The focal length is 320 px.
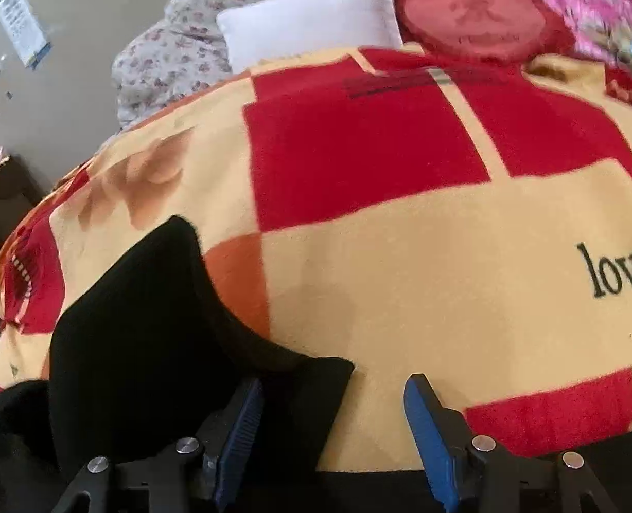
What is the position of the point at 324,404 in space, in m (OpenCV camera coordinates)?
(0.003, 0.060, 0.119)

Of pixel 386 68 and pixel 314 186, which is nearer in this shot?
pixel 314 186

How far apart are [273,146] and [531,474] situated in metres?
0.198

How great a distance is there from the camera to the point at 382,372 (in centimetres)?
12.2

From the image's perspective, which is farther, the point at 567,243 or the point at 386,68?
the point at 386,68

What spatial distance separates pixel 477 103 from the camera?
0.161 m

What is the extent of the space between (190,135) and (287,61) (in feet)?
0.774

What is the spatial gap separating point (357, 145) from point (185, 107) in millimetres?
291

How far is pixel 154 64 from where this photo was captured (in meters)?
0.686

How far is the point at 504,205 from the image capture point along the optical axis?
0.134m

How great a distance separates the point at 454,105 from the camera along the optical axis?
6.45 inches

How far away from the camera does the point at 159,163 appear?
216 millimetres

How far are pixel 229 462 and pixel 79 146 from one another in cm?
162.9

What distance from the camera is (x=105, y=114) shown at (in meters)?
1.039

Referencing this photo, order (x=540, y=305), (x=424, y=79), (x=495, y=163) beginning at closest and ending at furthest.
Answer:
(x=540, y=305) → (x=495, y=163) → (x=424, y=79)

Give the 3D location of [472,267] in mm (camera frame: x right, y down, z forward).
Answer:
(69, 3, 128)

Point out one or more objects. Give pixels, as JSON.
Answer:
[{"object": "red heart cushion", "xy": [475, 20]}, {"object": "white pillow", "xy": [311, 25]}]

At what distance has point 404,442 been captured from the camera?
0.103 m
